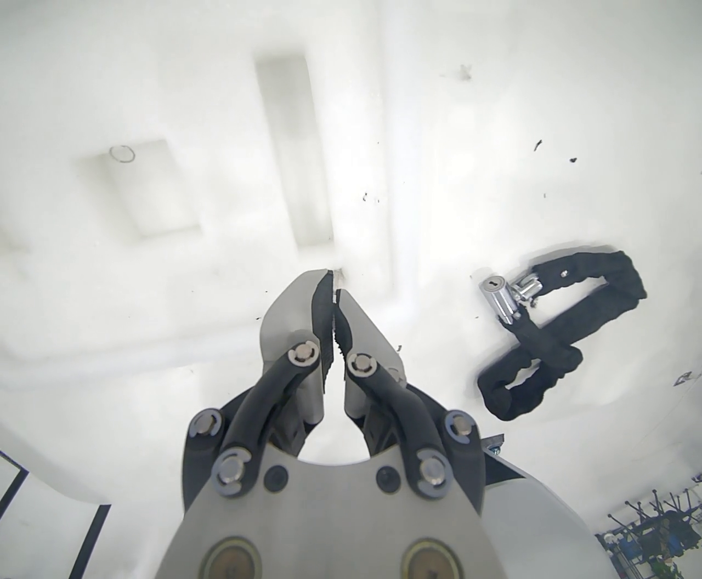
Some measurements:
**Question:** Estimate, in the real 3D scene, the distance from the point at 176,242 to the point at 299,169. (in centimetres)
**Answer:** About 7.8 centimetres, straight-line.

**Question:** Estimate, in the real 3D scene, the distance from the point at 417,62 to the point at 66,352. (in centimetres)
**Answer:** About 26.3 centimetres, straight-line.

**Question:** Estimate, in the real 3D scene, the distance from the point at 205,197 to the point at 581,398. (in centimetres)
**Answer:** About 49.9 centimetres, straight-line.

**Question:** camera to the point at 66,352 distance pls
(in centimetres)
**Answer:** 16.4 centimetres or so.

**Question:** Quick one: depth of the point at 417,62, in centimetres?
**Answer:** Approximately 10.7 centimetres.

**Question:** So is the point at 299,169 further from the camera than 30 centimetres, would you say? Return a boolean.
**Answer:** False

